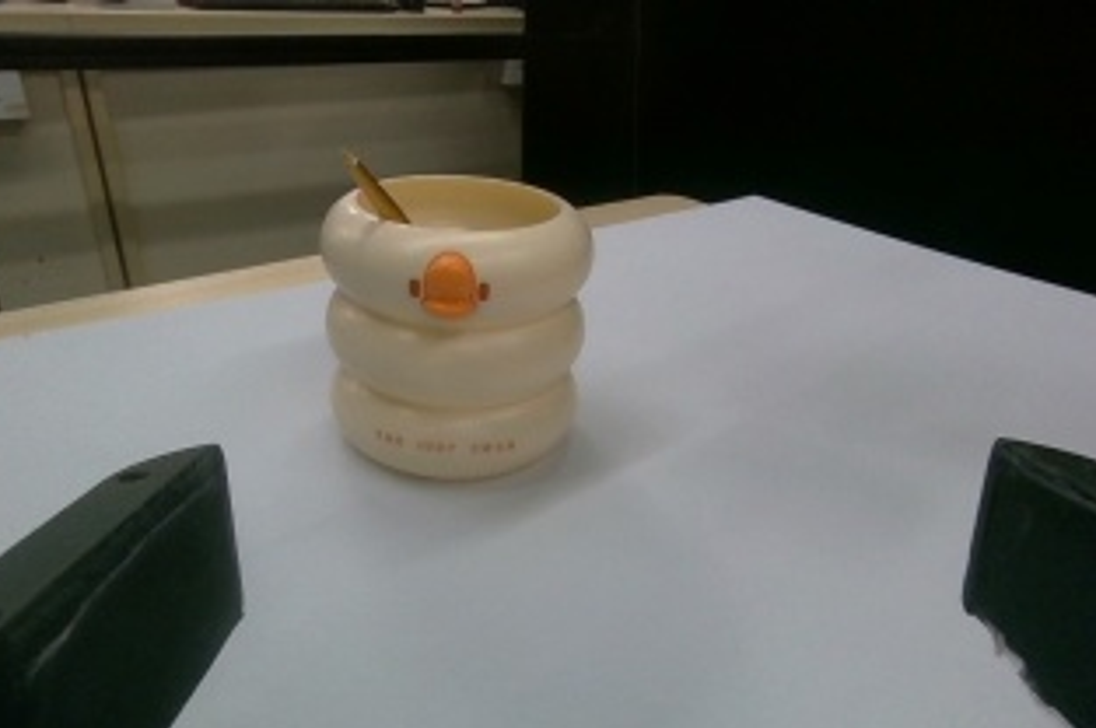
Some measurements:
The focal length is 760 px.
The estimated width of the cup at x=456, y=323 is 9.8 cm.
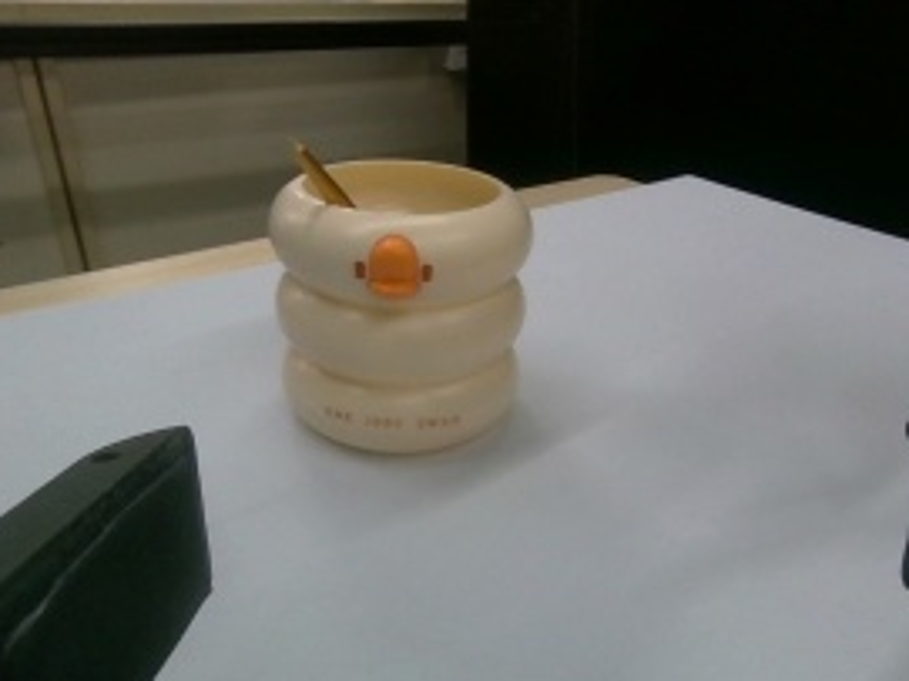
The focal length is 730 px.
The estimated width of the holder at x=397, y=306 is 9.7 cm.
